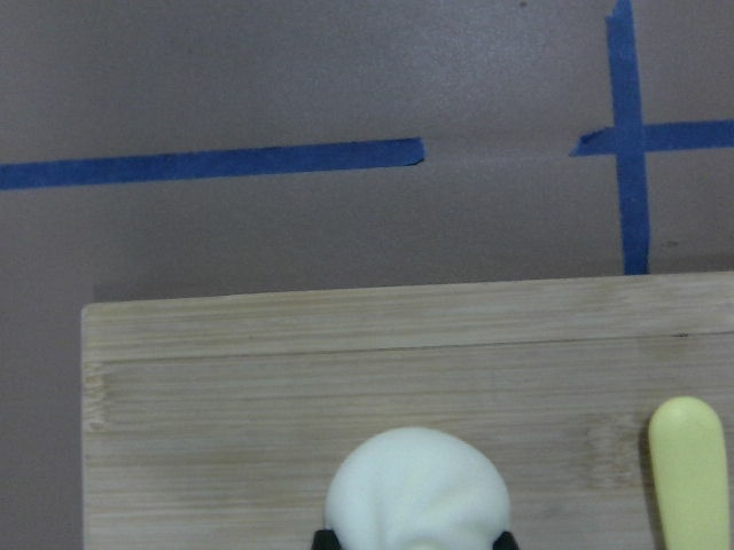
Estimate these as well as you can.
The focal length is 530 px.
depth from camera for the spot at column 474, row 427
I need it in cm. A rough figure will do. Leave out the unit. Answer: 16
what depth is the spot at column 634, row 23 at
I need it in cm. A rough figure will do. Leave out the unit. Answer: 19
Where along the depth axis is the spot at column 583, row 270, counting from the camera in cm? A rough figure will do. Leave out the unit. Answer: 18
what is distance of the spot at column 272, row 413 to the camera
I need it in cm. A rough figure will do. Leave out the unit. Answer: 17
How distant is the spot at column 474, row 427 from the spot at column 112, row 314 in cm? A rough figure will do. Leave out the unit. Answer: 12
